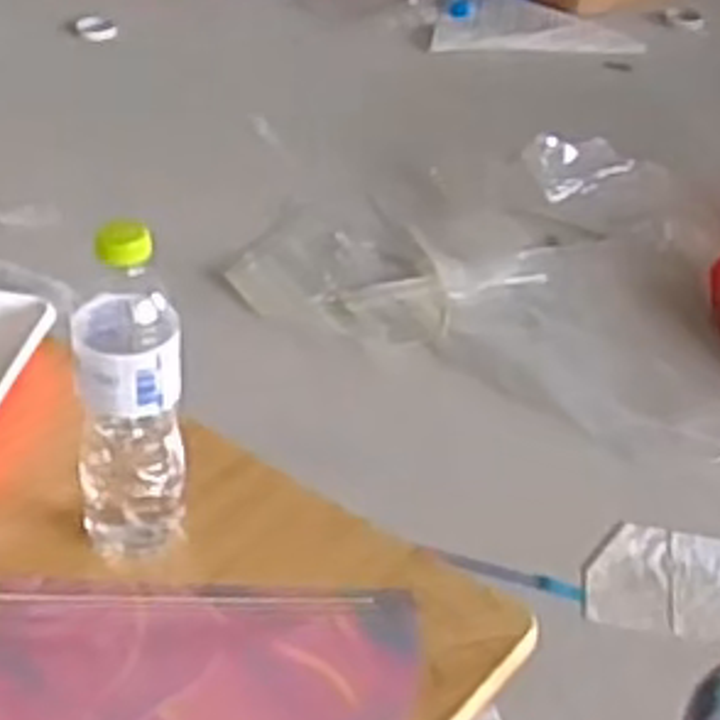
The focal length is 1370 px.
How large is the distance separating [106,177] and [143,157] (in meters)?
0.126

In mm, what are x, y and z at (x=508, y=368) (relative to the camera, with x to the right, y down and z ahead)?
(217, 12, 2011)

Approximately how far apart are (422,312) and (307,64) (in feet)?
3.268

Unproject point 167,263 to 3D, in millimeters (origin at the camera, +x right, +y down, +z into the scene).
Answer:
(-318, -160, 2249)

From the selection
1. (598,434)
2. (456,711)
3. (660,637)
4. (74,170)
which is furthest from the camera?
(74,170)

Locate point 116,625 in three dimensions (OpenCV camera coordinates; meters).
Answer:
(-0.153, 0.166, 0.869)

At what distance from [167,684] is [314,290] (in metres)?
1.303

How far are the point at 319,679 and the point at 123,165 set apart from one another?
1771mm

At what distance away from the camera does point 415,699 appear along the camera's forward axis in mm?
850

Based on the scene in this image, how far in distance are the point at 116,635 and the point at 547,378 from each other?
3.980ft

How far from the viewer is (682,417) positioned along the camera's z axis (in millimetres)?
1873

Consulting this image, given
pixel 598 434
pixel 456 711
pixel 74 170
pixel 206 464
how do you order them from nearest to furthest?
pixel 456 711 → pixel 206 464 → pixel 598 434 → pixel 74 170

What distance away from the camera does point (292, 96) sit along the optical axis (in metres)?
2.825

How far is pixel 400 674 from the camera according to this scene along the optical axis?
0.865 metres

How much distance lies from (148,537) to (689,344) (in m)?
1.448

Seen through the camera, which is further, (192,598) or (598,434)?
(598,434)

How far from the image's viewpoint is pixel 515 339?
6.642 ft

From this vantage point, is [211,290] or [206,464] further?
[211,290]

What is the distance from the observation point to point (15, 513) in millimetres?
948

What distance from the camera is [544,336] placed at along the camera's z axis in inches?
79.32

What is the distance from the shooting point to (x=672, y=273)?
2206 millimetres

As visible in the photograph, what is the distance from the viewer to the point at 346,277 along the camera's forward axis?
2114 millimetres

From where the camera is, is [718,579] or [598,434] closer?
[718,579]
